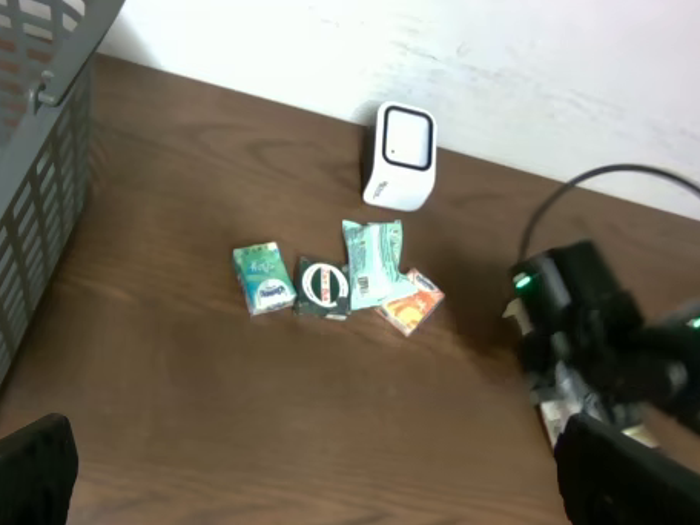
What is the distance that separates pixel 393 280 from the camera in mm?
589

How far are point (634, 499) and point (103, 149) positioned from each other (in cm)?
63.3

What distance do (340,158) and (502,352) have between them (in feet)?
1.117

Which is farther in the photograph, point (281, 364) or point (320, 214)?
point (320, 214)

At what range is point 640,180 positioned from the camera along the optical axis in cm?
87.2

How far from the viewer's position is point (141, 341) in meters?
0.492

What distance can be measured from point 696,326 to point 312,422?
1.130 feet

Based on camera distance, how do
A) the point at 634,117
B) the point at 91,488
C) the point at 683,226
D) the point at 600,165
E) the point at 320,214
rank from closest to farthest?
the point at 91,488 < the point at 320,214 < the point at 634,117 < the point at 600,165 < the point at 683,226

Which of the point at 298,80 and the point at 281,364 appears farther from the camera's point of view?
the point at 298,80

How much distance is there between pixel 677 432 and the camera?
69.1cm

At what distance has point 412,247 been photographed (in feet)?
2.237

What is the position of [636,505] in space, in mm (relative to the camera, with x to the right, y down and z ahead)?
(40, 34, 72)

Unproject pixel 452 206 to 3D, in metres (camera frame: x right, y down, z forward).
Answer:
(0.148, -0.082, 0.747)

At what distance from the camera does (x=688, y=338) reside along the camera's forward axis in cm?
31.9

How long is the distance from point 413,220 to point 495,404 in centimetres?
26.3

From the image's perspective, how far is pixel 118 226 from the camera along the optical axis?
21.33 inches

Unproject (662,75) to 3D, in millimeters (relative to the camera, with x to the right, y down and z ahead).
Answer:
(414, -248, 694)

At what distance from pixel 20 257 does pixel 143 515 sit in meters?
0.250

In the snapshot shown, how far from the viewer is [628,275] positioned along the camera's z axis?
81.4 centimetres

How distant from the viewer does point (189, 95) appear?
670 mm

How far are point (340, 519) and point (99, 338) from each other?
29.8cm

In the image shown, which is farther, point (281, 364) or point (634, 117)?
point (634, 117)

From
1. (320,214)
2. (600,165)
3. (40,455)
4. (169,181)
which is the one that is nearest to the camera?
(40,455)
